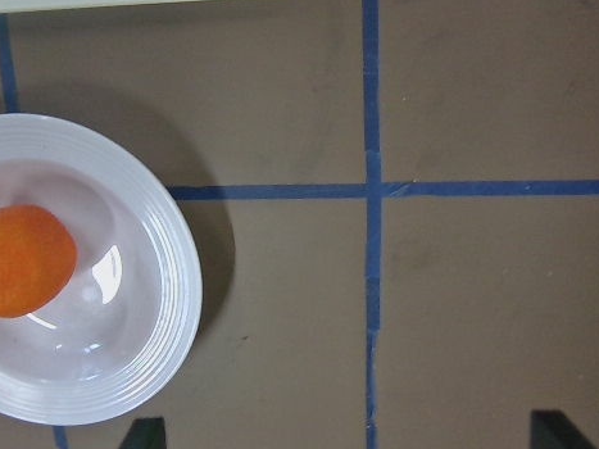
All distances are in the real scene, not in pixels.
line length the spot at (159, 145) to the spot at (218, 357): 16.1 cm
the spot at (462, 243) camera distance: 40.1 cm
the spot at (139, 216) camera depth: 38.9 cm
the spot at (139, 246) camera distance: 41.0 cm
